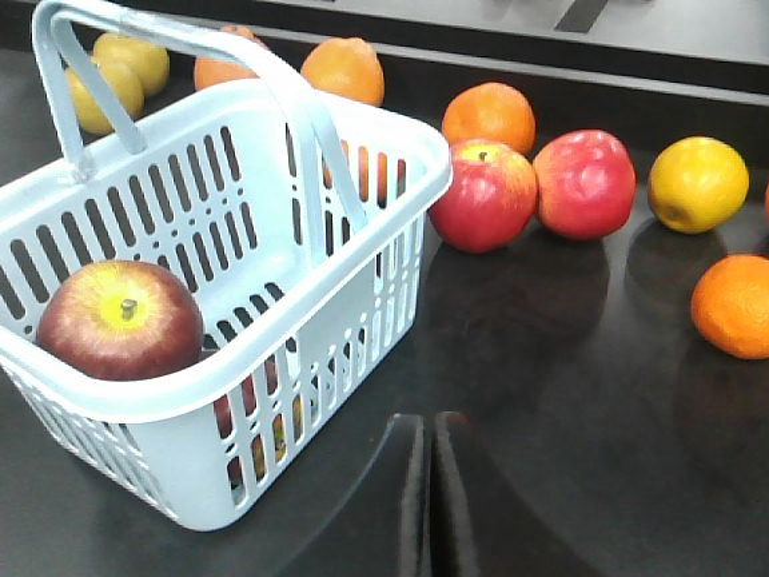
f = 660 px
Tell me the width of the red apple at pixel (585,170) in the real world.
approximately 76 millimeters
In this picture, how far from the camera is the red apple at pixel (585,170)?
approximately 519 millimeters
